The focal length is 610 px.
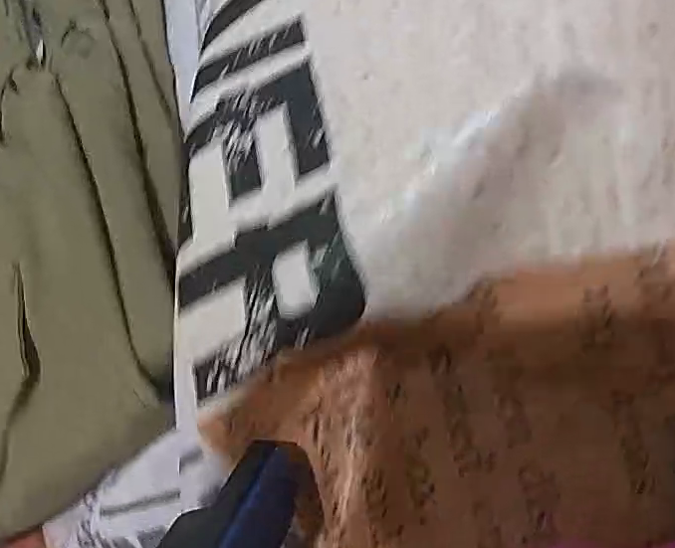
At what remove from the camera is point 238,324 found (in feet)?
0.371

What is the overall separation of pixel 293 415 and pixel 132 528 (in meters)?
0.070

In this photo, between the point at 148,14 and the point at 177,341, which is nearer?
the point at 177,341

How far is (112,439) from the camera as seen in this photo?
5.82 inches

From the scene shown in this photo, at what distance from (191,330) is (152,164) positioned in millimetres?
63

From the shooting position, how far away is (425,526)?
11.6 centimetres

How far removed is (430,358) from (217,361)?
4.1cm

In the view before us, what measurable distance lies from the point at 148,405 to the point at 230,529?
5.7 cm

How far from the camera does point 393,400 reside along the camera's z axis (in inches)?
4.67

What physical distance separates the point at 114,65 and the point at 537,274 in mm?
148

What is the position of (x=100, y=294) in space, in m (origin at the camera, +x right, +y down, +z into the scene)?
(-0.062, 0.005, 0.150)

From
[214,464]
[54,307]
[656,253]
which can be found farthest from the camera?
[54,307]

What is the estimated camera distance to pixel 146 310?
0.138 m

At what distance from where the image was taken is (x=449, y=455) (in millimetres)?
117

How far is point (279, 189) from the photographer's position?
115 millimetres

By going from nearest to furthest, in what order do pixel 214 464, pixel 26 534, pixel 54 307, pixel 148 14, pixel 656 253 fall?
1. pixel 656 253
2. pixel 214 464
3. pixel 54 307
4. pixel 148 14
5. pixel 26 534

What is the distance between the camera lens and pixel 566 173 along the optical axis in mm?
99

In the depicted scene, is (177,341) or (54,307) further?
(54,307)

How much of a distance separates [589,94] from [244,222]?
0.068 meters

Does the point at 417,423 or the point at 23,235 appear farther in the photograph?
the point at 23,235

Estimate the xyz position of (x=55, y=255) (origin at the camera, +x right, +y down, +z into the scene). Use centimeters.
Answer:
(-8.6, -0.6, 17.1)

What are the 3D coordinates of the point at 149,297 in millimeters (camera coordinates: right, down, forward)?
(-44, 5, 138)

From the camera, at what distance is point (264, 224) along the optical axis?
0.115m
